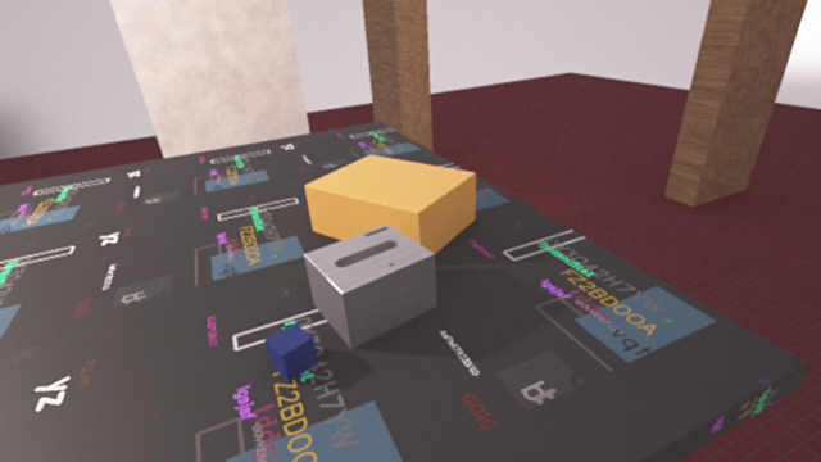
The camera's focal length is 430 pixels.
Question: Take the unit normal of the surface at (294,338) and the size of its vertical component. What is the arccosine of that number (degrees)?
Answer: 0°

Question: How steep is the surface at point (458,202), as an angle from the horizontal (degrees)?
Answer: 90°

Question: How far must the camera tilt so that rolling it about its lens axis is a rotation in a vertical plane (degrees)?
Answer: 28°

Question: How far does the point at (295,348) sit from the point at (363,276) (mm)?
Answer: 84 mm

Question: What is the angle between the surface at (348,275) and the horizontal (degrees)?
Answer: 0°

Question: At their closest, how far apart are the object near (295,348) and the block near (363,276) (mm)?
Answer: 32 mm

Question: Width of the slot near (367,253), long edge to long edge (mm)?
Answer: 17 mm

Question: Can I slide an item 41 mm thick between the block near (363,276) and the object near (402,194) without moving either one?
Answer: No

